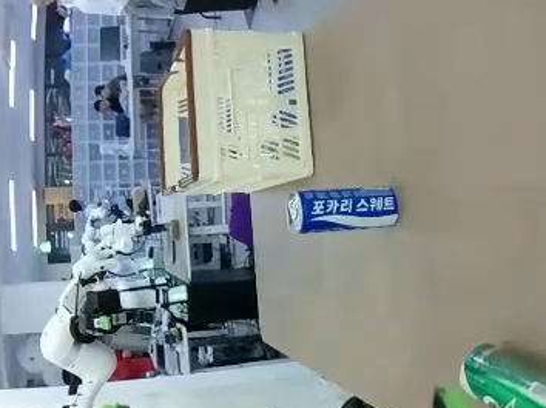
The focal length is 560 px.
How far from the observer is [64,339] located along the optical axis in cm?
105.8

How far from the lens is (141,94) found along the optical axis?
613.6cm

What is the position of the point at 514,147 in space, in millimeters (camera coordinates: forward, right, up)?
(476, 222, 54)

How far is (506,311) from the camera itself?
0.49 metres

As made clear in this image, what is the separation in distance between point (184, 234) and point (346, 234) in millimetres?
2368

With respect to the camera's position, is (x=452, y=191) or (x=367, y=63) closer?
(x=452, y=191)

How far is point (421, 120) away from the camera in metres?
0.62

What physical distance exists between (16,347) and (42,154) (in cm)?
212.2

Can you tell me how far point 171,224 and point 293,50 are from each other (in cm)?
245.5

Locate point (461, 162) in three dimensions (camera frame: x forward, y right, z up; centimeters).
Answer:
(55.3, 19.6, 4.4)

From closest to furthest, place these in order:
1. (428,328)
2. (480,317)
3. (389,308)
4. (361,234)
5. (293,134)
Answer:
(480,317) < (428,328) < (389,308) < (361,234) < (293,134)

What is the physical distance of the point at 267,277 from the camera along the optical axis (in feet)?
3.93

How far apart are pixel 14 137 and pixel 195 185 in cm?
548.0

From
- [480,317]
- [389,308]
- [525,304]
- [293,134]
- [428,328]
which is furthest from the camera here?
[293,134]

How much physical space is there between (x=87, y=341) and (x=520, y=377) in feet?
3.02

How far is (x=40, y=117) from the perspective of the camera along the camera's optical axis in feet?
18.97

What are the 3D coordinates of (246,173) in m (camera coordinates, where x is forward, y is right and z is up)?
(0.886, -0.043, 0.050)

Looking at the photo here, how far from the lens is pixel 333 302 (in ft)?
2.87

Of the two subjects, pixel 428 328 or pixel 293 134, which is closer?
pixel 428 328

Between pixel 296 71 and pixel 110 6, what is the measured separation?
305.3 cm

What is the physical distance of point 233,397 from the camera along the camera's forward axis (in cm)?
198.6

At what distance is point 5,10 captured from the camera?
5.59 meters

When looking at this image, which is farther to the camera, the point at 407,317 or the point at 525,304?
the point at 407,317
